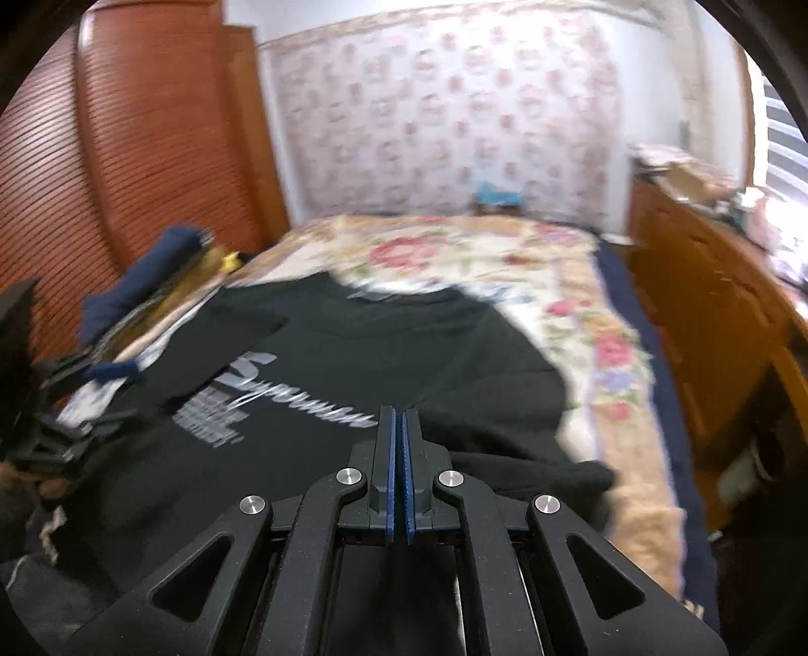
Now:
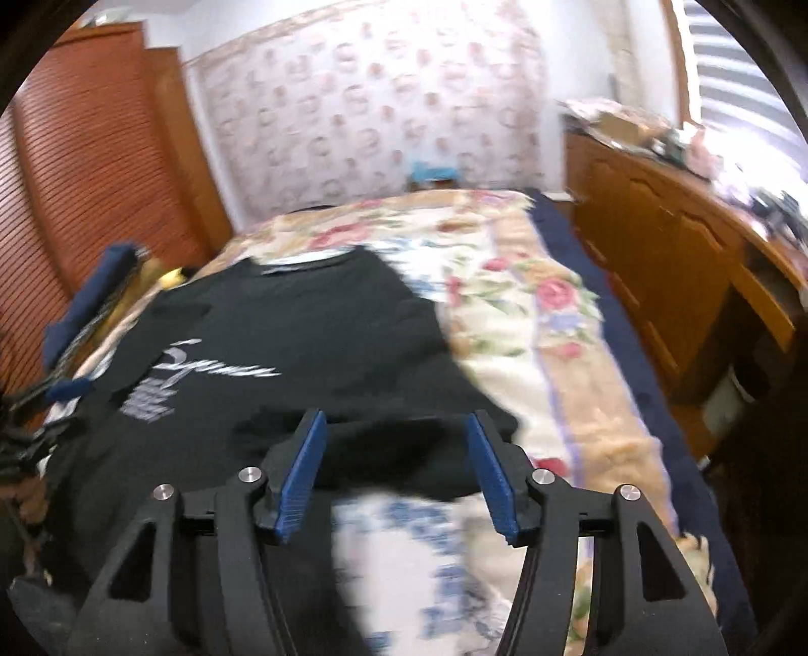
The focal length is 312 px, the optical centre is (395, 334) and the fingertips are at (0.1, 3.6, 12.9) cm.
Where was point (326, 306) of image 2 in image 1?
[424, 354]
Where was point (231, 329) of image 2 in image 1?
[313, 354]
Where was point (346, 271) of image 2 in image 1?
[442, 314]
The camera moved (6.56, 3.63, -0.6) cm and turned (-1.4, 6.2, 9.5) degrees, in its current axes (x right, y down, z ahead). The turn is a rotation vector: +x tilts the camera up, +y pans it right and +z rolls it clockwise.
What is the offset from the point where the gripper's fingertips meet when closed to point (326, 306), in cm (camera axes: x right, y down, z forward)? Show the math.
In image 1: (424, 354)
Lens distortion: small
Without the rotation = (424, 354) rotated by (1.4, -6.2, -9.5) degrees = (393, 344)
Parallax in x = 393 - 326 = 67 px
Pixels from centre = 393 - 395 = -2 px
Depth = (focal length · move right - pixels from centre · move ahead) / parallax = (312 · 6.56 - (-2) · (-0.6)) / 67 = (2046.72 - 1.2) / 67 = 2045.52 / 67 = 30.5 cm
Right of the camera = (x - centre x) · depth / focal length = (326 - 395) · 30.5 / 312 = -6.7 cm
Down from the camera = (y - centre y) · depth / focal length = (306 - 334) · 30.5 / 312 = -2.7 cm
Offset = (right, down, depth) - fingertips = (-6.7, -2.7, 30.5) - (0.1, 3.6, 12.9) = (-6.8, -6.3, 17.6) cm
Would closing now pinch that exact spot? no
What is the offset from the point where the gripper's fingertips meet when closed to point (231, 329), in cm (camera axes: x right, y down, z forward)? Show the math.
In image 1: (313, 354)
Lens distortion: too large to triangulate
Estimated depth ≈ 30.6 cm
Right of the camera ≈ -17.8 cm
Down from the camera ≈ -0.6 cm
Offset = (right, down, depth) - fingertips = (-17.8, -0.6, 30.6) - (0.1, 3.6, 12.9) = (-17.9, -4.2, 17.7) cm
Would closing now pinch that exact spot? no
